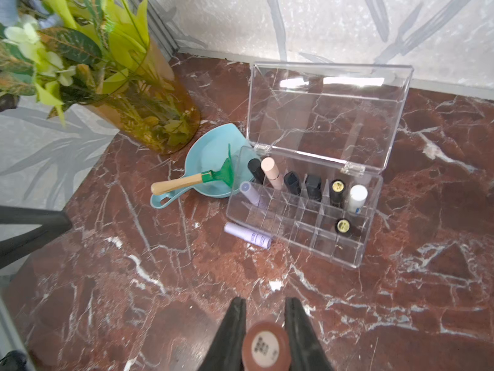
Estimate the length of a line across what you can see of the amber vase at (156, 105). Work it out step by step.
Actual span ≈ 14.7 cm
Opposite edges: (128, 134), (180, 82)
Apparent span = sqrt((180 - 128)^2 + (134 - 82)^2) = 74 px
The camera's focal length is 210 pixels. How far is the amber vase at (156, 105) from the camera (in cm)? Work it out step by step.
Distance = focal length * actual span / apparent span = 210 * 14.7 / 74 = 41.7 cm
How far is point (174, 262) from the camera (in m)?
0.369
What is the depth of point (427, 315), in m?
0.246
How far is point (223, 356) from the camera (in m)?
0.062
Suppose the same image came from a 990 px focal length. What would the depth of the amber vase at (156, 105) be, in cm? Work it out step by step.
Distance = focal length * actual span / apparent span = 990 * 14.7 / 74 = 196.7 cm
